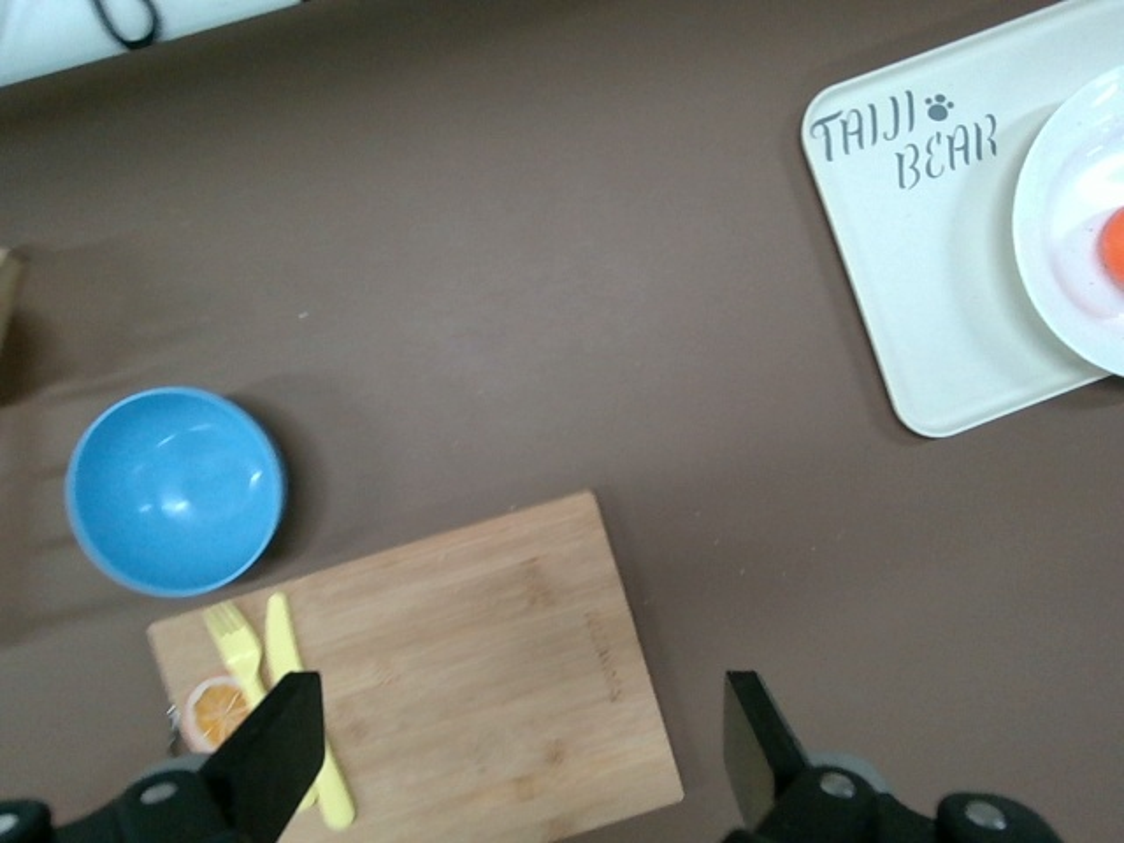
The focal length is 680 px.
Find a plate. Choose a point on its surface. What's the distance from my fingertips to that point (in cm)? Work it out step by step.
Where the fingertips would meet: at (525, 686), depth: about 16.4 cm
Plate: at (1063, 211), depth: about 49.6 cm
Ahead = object depth - fingertip depth = 49.6 - 16.4 = 33.2 cm
Right of the fingertips: about 37.5 cm
Down from the fingertips: about -22.2 cm
Total distance = sqrt(ahead^2 + right^2 + down^2) = sqrt(33.2^2 + 37.5^2 + (-22.2)^2) = 54.8 cm
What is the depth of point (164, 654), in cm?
47.9
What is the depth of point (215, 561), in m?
0.459
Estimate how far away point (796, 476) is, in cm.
50.1
